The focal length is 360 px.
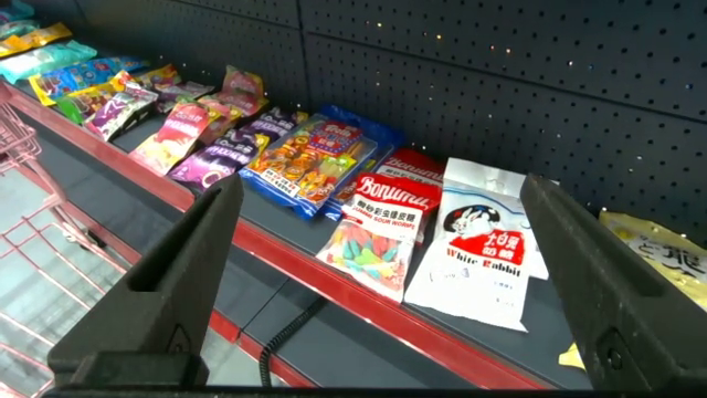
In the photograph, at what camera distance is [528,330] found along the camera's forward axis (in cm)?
41.5

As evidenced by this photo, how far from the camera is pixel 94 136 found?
709 millimetres

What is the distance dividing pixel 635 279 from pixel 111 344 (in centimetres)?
11.1

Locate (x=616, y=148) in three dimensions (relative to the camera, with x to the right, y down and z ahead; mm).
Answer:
(352, -70, 482)

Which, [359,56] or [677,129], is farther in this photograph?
[359,56]

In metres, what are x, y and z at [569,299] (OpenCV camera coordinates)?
(0.059, 0.027, 0.099)

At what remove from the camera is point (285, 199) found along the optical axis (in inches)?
21.20

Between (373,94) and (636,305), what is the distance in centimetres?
60.4

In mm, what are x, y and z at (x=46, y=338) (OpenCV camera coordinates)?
(-818, 368, 957)

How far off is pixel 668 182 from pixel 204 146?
2.385 feet

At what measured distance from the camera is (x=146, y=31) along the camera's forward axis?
0.907m

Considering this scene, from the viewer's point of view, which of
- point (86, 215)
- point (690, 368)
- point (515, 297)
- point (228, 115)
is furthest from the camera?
point (86, 215)

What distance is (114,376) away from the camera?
60mm

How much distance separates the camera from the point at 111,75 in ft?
2.907

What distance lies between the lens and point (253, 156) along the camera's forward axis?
64.1 centimetres

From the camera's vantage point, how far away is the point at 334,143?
24.27 inches

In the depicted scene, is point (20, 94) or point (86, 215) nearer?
point (20, 94)

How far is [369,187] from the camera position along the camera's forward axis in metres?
0.531

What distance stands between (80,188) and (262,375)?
87.8 cm

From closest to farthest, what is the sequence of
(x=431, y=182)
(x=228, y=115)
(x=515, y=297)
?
1. (x=515, y=297)
2. (x=431, y=182)
3. (x=228, y=115)

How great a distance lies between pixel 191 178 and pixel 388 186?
32.8 centimetres

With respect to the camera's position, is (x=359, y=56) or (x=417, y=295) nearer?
(x=417, y=295)

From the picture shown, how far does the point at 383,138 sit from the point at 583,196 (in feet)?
1.067
